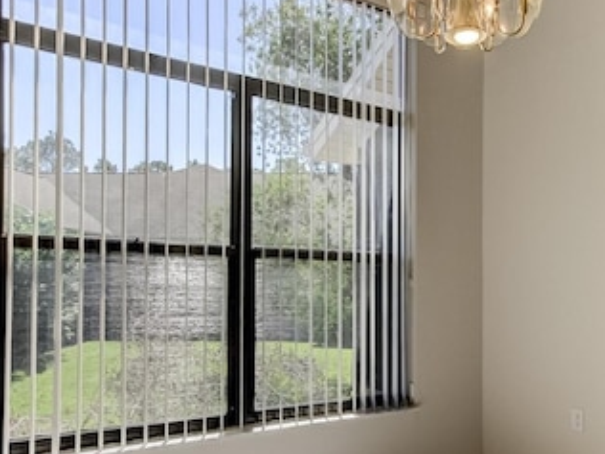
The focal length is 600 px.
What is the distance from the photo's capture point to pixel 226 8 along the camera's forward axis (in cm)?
290

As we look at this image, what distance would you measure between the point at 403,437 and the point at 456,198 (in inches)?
56.3

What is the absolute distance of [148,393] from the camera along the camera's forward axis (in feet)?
8.55

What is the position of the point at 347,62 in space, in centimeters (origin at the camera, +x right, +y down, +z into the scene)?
(25, -84, 316)

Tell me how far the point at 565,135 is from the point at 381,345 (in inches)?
59.5

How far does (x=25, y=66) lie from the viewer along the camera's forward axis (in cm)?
250

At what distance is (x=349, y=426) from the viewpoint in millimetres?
3025

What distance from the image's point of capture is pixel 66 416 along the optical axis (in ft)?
8.10

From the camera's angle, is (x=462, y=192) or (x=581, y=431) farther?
(x=462, y=192)

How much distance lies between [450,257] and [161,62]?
1839mm

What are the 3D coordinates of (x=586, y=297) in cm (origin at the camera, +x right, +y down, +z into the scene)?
(148, 36, 287)

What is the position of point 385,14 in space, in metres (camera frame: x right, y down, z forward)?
(0.47, -1.15, 3.32)

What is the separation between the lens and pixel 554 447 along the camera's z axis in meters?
2.99

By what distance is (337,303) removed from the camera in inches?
120

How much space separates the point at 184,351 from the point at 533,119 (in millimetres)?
2221

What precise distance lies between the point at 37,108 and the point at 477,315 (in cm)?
249

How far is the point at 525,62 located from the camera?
334 cm

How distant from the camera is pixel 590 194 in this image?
9.48 feet

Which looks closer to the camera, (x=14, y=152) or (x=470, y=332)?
(x=14, y=152)

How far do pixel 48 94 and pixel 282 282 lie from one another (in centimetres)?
121

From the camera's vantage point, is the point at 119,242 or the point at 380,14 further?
the point at 380,14
